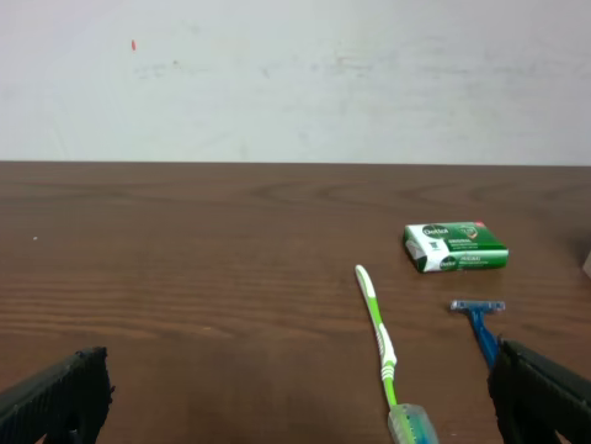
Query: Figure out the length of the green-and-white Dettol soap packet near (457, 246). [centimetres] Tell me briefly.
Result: Around 9.3cm, longest side.
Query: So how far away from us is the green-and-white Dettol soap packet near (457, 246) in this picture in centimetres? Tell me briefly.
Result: 38.5cm or so.
